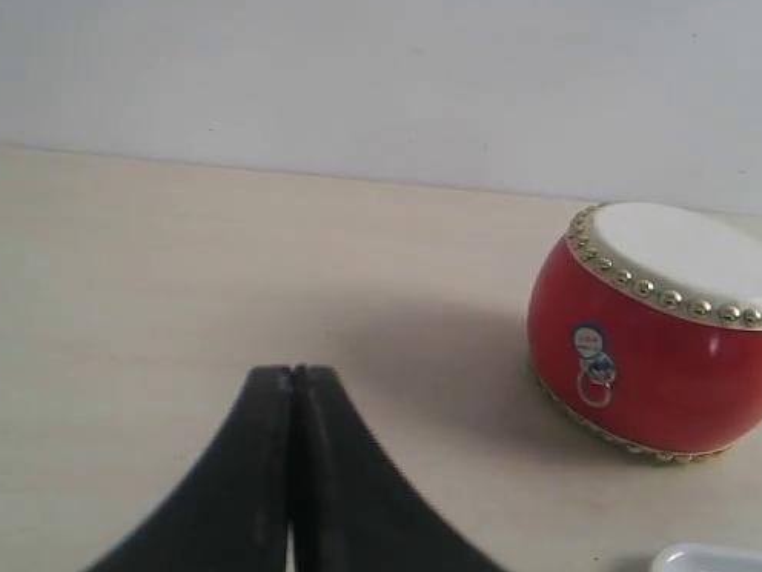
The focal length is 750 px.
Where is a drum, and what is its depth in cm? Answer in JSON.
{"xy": [658, 331], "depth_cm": 37.8}
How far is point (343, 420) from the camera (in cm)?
9.7
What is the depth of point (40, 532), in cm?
33.0
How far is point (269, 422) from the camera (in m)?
0.096
